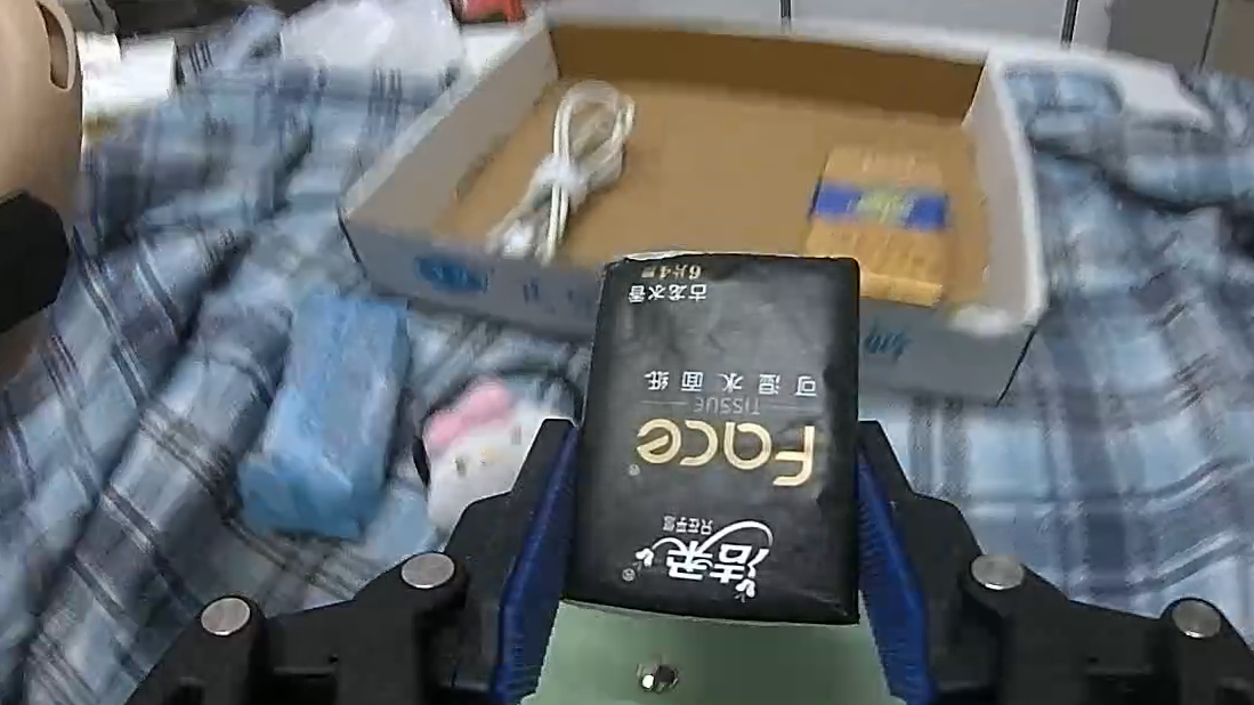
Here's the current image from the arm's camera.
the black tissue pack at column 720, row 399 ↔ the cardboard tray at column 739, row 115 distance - 25.6 cm.
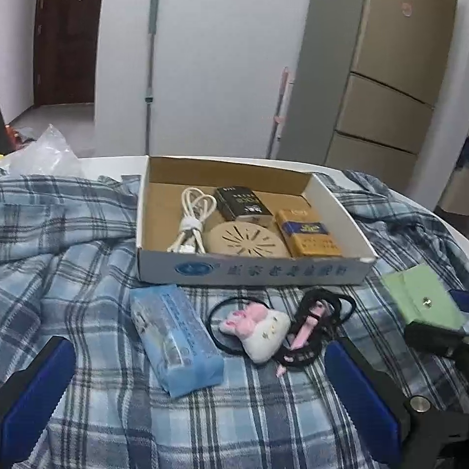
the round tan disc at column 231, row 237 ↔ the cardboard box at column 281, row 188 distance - 16.2 cm.
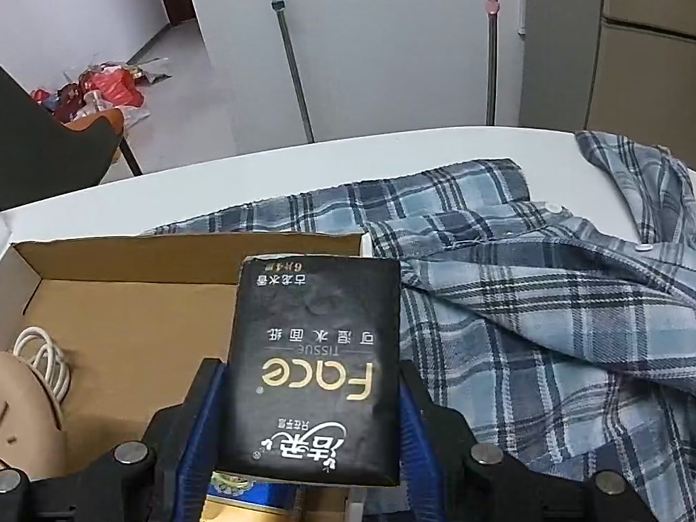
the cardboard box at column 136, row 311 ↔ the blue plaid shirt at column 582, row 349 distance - 23.8 cm.
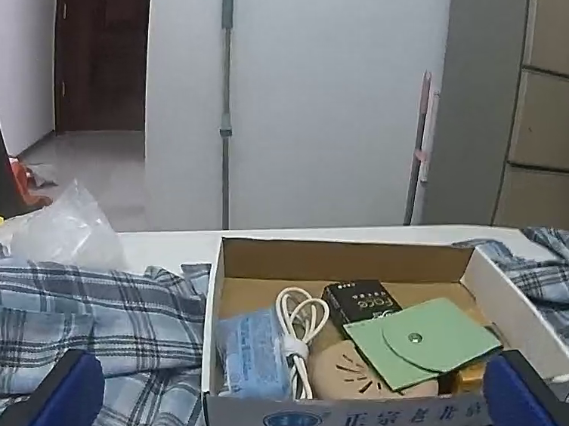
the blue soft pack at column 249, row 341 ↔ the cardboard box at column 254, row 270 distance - 13.1 cm.
